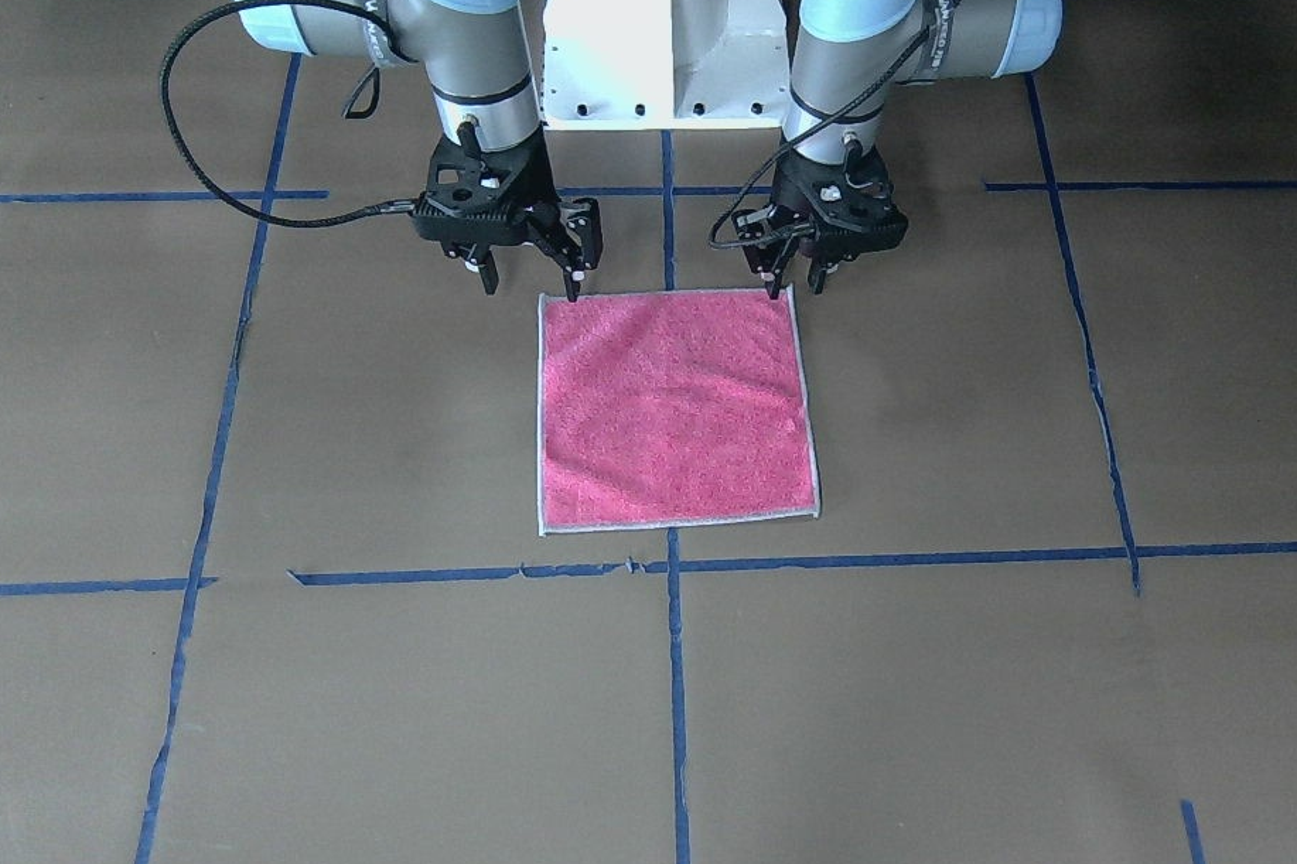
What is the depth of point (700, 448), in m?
0.877
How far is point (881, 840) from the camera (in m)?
0.752
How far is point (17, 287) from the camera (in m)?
0.920
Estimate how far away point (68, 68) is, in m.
1.021
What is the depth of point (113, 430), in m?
0.864
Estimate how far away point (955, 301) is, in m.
0.962
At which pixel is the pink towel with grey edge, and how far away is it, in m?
(659, 407), 0.888 m
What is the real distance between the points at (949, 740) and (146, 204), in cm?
91.2
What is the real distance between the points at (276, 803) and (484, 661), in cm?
18.4
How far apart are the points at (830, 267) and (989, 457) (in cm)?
23.6
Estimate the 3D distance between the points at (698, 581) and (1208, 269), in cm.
60.7
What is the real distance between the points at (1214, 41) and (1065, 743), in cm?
83.0
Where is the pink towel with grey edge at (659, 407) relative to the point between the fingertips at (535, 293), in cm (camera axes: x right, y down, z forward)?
11.6, 10.6, -1.4
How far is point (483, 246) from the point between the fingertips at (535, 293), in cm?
7.6
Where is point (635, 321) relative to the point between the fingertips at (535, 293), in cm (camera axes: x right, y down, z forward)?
9.1, 2.3, 2.0
